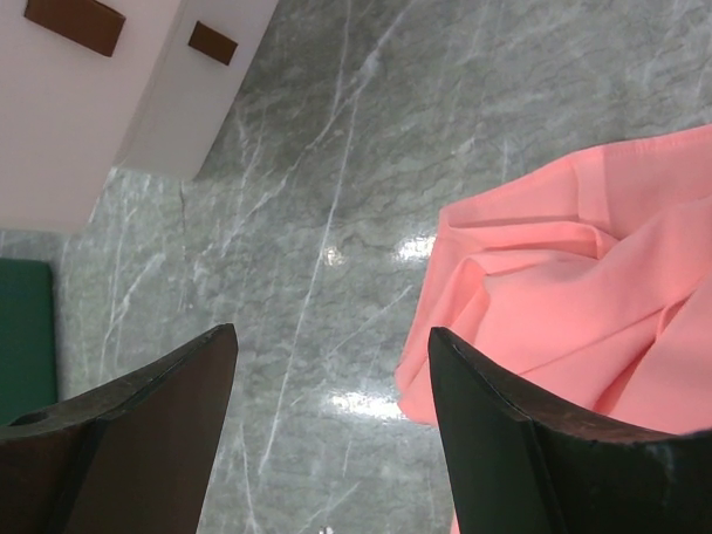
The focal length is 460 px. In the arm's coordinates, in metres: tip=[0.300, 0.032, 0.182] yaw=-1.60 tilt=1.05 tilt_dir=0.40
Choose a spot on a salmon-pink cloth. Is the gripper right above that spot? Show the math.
Salmon-pink cloth: pixel (569, 272)
Going straight down, the gripper lands at: (501, 315)
Error right in the picture ≈ 0.048 m
Error up in the picture ≈ 0.023 m
Picture right, in the arm's axes = (cos(yaw), sin(yaw)) = (cos(-1.60), sin(-1.60)) = (-0.029, -1.000)
Picture up, in the arm's axes = (-sin(yaw), cos(yaw)) = (1.000, -0.029)
Move = error right × picture right + error up × picture up = 0.048 × (-0.029, -1.000) + 0.023 × (1.000, -0.029) = (0.022, -0.049) m
Goal = tip + move = (0.300, 0.032) + (0.022, -0.049) = (0.322, -0.017) m
Length of the move = √(0.022² + (-0.049)²) = 0.054 m
Lined up (within 0.02 m)? 0.054 ≥ 0.02, so no
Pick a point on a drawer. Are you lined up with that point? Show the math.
Drawer: pixel (179, 117)
Going straight down, the gripper lands at: (501, 315)
Error right in the picture ≈ -0.263 m
Error up in the picture ≈ 0.167 m
Picture right, in the arm's axes = (cos(yaw), sin(yaw)) = (cos(-1.60), sin(-1.60)) = (-0.029, -1.000)
Picture up, in the arm's axes = (-sin(yaw), cos(yaw)) = (1.000, -0.029)
Move = error right × picture right + error up × picture up = -0.263 × (-0.029, -1.000) + 0.167 × (1.000, -0.029) = (0.175, 0.258) m
Goal = tip + move = (0.300, 0.032) + (0.175, 0.258) = (0.475, 0.290) m
Length of the move = √(0.175² + 0.258²) = 0.312 m
Lined up (within 0.02 m)? 0.312 ≥ 0.02, so no
